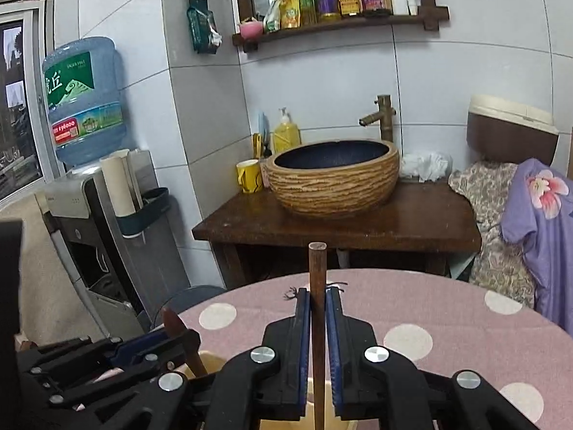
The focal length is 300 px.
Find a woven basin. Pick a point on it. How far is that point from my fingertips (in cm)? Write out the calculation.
Where the fingertips would meet: at (319, 303), depth ≈ 12.9 cm
Woven basin: at (333, 178), depth ≈ 68.5 cm
Ahead = object depth - fingertip depth = 68.5 - 12.9 = 55.6 cm
Right of the fingertips ≈ 3.8 cm
Down from the fingertips ≈ -13.6 cm
Distance = sqrt(ahead^2 + right^2 + down^2) = sqrt(55.6^2 + 3.8^2 + (-13.6)^2) = 57.4 cm
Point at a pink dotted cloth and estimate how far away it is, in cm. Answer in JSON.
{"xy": [476, 328], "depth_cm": 38.1}
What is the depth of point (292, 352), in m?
0.082
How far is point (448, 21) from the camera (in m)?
0.764
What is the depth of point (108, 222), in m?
0.697
